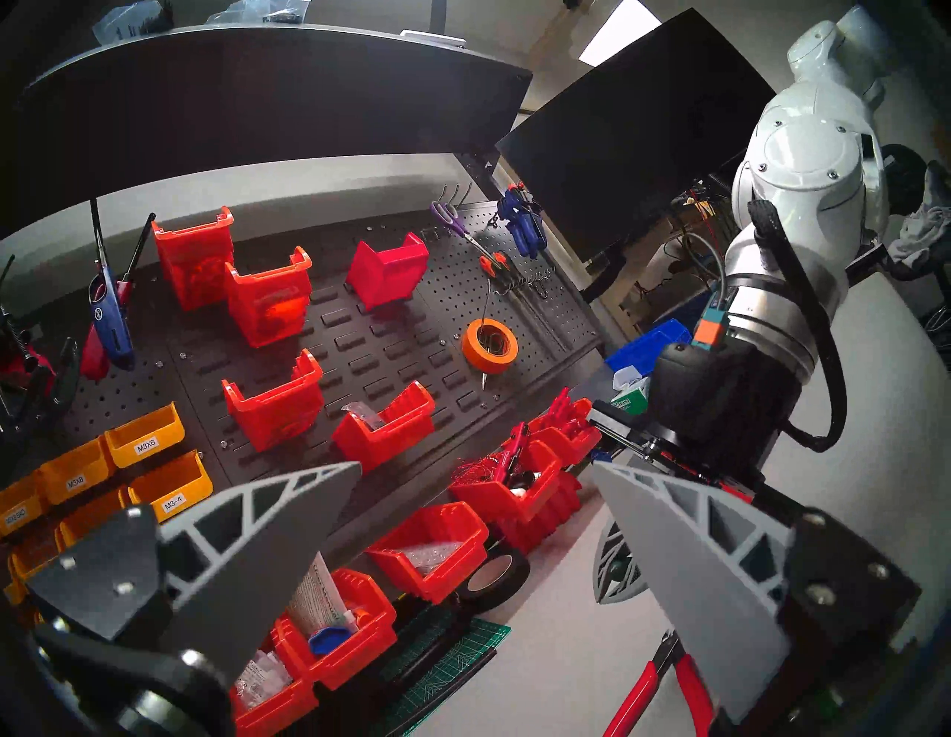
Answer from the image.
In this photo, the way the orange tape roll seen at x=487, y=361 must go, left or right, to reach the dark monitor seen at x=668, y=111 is right.
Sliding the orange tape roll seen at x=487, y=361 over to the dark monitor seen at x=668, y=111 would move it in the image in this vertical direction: up.
